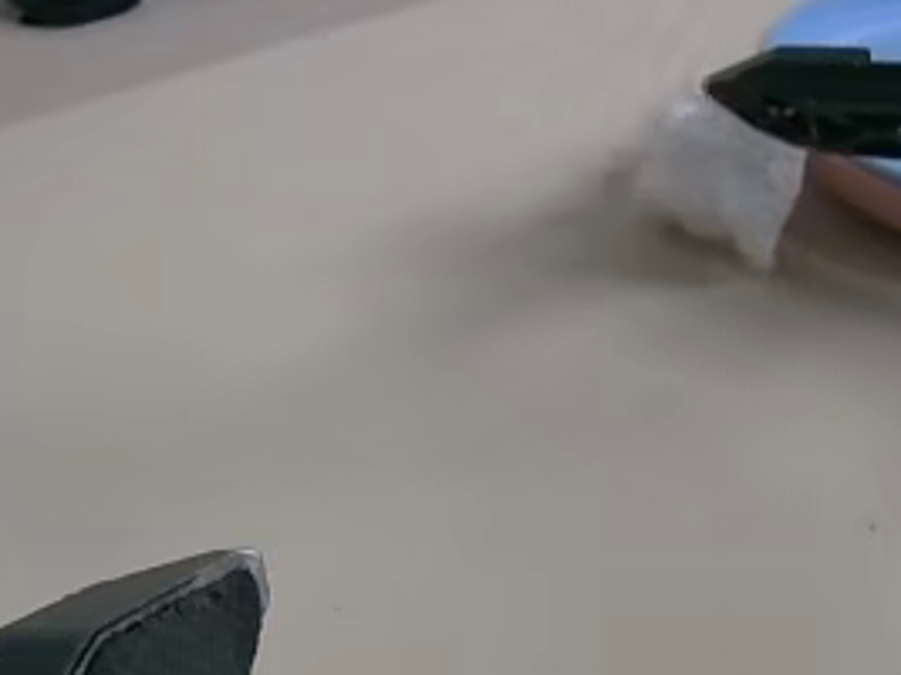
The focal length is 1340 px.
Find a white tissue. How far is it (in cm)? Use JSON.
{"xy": [723, 183], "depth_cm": 39.2}
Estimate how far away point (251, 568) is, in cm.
10.2
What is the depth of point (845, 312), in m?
0.389
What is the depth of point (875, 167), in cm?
40.7
